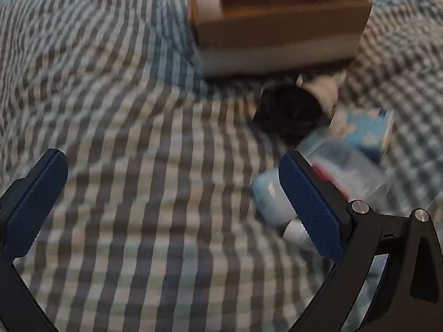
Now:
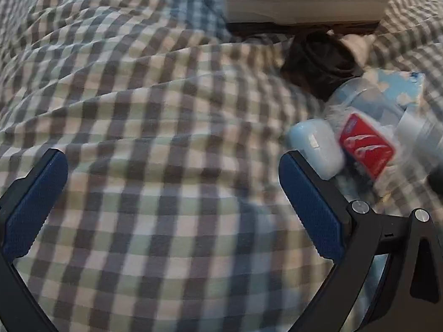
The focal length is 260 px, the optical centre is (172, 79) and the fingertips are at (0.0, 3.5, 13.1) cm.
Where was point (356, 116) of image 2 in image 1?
[318, 164]
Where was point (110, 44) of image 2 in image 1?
[95, 118]
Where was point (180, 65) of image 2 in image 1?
[155, 134]
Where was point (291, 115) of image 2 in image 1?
[256, 167]
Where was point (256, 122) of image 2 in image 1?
[220, 180]
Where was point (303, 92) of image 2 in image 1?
[273, 139]
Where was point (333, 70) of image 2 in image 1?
[300, 119]
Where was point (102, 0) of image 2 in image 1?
[87, 66]
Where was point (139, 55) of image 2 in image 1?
[120, 127]
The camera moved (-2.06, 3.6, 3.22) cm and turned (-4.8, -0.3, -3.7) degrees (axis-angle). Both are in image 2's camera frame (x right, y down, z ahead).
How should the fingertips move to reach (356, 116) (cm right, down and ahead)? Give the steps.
In image 1: (318, 164)
Lens distortion: too large to triangulate
Estimated depth ≈ 15.8 cm
Right of the camera ≈ 13.9 cm
Down from the camera ≈ 2.8 cm
From the fingertips = (right, down, depth) - fingertips = (13.9, 2.8, 15.8) - (0.0, 3.5, 13.1) = (13.9, -0.7, 2.7) cm
Between the fingers? no
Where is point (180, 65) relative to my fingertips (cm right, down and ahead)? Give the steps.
In image 1: (155, 134)
Lens distortion: small
Corrected for the turn = (155, 134) rotated by (4.8, 0.3, 3.7) degrees = (154, 110)
Shift in y = 110 - 65 = 45 px
Pixels from centre = 110 - 79 = 31 px
Depth = (focal length × move down - pixels from centre × move ahead) / shift = (260 × 3.6 - 31 × 3.22) / 45 = (936 - 99.82) / 45 = 836.18 / 45 = 18.6 cm
Right of the camera = (x - centre x) × depth / focal length = (180 - 172) × 18.6 / 260 = 0.6 cm
Down from the camera = (y - centre y) × depth / focal length = (65 - 79) × 18.6 / 260 = -1.0 cm
From the fingertips = (right, down, depth) - fingertips = (0.6, -1.0, 18.6) - (0.0, 3.5, 13.1) = (0.6, -4.5, 5.5) cm
Between the fingers? no
